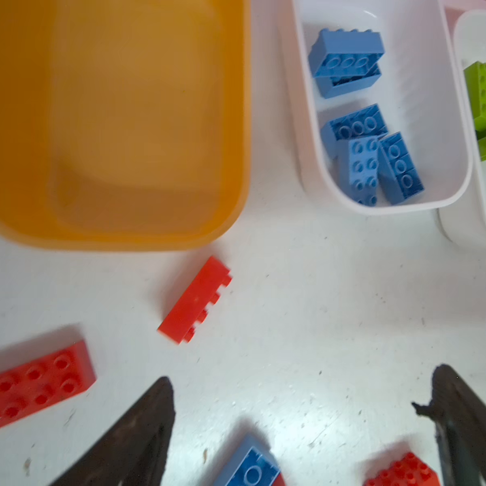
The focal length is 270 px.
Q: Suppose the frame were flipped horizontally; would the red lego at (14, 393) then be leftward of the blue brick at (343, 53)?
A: no
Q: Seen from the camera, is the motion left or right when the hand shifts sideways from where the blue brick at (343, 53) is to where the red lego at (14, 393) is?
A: left
